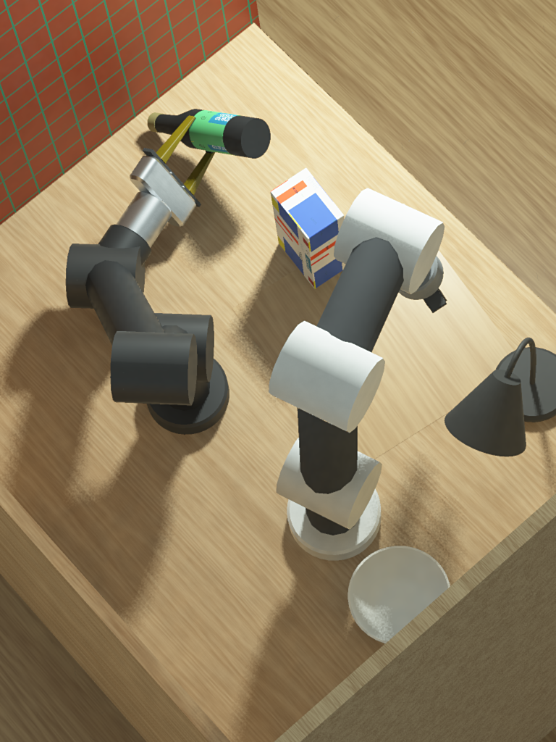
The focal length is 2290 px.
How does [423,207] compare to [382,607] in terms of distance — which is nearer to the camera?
[382,607]

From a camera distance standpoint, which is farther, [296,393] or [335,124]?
[335,124]

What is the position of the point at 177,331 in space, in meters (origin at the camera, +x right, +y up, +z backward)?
(-0.138, 0.054, -3.157)

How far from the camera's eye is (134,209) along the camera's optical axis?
339.3cm

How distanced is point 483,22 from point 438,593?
1.524 meters

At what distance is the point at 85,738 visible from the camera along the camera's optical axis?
392.6cm

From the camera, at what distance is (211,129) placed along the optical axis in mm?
3411

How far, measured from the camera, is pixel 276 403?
133.45 inches

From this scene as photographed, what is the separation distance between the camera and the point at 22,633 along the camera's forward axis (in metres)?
4.004

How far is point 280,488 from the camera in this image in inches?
123.78

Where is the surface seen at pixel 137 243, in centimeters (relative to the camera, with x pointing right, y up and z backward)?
(-20.7, 18.7, -337.1)

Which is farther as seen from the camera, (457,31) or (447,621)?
(457,31)

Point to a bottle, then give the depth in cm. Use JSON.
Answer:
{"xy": [217, 132], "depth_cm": 340.1}

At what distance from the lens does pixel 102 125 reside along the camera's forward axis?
3.534 meters

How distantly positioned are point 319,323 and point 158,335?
244mm

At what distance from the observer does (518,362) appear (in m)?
3.368

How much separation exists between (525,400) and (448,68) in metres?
1.193

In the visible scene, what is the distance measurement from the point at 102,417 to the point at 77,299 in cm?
18.0
